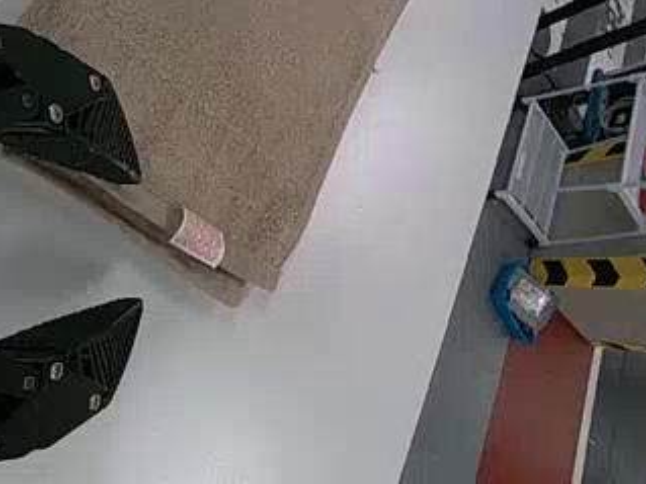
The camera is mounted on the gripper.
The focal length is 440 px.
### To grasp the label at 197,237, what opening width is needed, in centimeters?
Roughly 1.9 cm.

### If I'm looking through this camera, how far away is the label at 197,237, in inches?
Roughly 8.2 in.

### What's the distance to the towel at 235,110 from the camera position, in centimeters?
Roughly 24.6 cm.

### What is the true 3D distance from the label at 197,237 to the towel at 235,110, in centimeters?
Roughly 8.2 cm.

